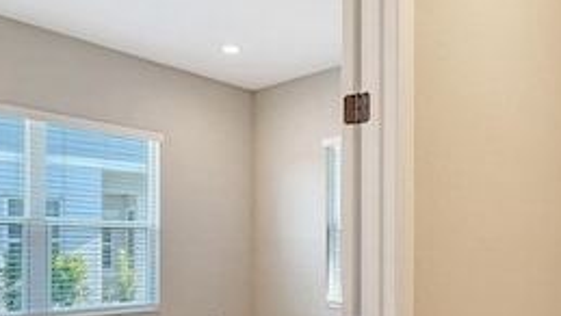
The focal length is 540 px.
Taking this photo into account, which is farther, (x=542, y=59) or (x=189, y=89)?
(x=189, y=89)

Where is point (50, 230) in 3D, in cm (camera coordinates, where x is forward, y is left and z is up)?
(439, 164, -58)

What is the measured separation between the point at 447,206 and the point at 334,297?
324 centimetres

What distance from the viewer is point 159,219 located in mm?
4920

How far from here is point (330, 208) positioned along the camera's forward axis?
487 cm

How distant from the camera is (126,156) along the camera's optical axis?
4.88m

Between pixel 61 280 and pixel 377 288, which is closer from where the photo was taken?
pixel 377 288

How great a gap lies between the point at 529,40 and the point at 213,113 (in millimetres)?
3571

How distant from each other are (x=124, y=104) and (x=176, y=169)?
0.67m

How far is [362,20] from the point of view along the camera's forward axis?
1.57m

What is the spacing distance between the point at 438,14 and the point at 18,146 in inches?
138

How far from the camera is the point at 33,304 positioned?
4.18 meters

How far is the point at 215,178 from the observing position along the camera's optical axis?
5.35 m

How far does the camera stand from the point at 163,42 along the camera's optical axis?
4597 millimetres

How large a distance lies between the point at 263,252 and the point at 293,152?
3.40 ft

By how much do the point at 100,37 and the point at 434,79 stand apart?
3.50 meters

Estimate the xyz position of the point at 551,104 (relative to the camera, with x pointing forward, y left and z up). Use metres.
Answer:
(2.34, -1.24, 0.24)

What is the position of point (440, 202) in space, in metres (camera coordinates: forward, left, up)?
(1.61, -0.50, -0.14)

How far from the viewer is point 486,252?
1795 mm

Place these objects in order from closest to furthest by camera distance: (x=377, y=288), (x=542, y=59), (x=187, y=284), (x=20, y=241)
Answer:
(x=377, y=288), (x=542, y=59), (x=20, y=241), (x=187, y=284)

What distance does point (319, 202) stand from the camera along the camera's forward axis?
16.2 ft

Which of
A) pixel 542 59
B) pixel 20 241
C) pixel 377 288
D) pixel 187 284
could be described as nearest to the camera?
pixel 377 288
